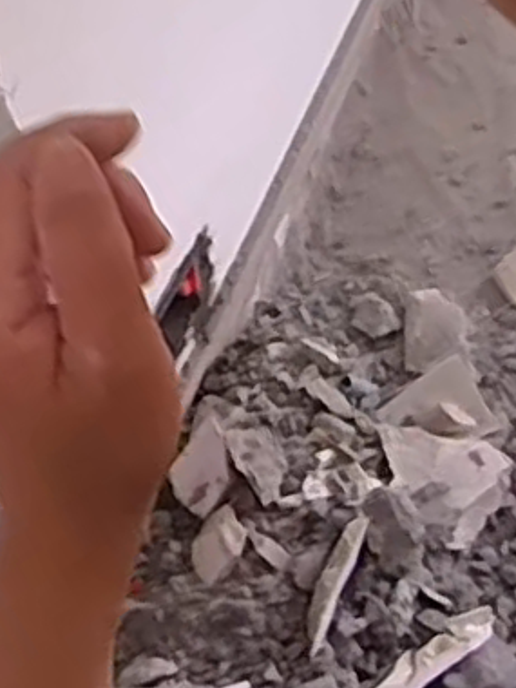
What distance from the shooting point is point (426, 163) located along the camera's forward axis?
109.8 centimetres

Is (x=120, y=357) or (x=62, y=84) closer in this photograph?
(x=120, y=357)

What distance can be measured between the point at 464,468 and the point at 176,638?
301mm

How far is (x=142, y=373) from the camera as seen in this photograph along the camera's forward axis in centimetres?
28.6

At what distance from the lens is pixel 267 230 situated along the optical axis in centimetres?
103.0

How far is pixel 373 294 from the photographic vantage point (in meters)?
1.04

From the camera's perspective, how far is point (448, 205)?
1.07 meters

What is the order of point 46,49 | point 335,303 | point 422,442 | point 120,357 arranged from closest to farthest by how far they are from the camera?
point 120,357, point 46,49, point 422,442, point 335,303

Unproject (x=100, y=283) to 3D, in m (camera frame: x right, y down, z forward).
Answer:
(-0.043, -0.016, 0.275)

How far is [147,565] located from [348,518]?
0.18 metres

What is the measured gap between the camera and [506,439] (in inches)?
38.43

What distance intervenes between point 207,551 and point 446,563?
0.21m

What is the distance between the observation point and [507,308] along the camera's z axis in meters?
1.04

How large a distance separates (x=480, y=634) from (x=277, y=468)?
0.716 ft

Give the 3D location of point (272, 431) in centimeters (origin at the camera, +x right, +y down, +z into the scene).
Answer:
(1.3, 7.9, 92.2)

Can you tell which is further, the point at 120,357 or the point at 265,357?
the point at 265,357

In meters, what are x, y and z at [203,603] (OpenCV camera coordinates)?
(-0.044, 0.212, 0.837)

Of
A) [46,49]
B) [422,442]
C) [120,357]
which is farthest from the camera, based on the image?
[422,442]

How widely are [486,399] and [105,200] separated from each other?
776 mm

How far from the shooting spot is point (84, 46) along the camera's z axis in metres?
0.81

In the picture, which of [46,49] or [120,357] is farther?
[46,49]

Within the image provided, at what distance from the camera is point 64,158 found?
0.899 feet

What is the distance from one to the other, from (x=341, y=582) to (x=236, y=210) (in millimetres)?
354
